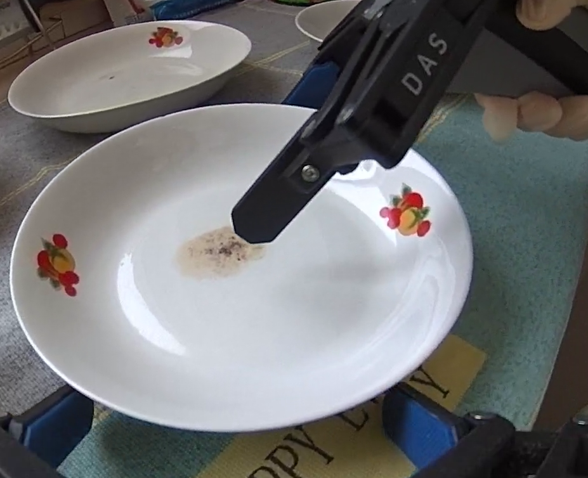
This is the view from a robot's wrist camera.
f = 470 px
Question: What's the straight distance from the brown stain at (215, 254) over to the spot at pixel (168, 6)?
Options: 22 cm | 39 cm
Answer: 39 cm

Question: The spot at pixel (536, 59) from the spot at pixel (78, 347), distance?
Options: 9 cm | 20 cm
Answer: 20 cm

Question: What is the distance between the camera and the brown stain at (215, 254)?
Options: 20 cm | 37 cm
Answer: 20 cm

Question: Compute the depth difference, the spot at pixel (33, 361) minus the spot at pixel (47, 333). Report lengths in cm. Round it.
Answer: 2 cm.

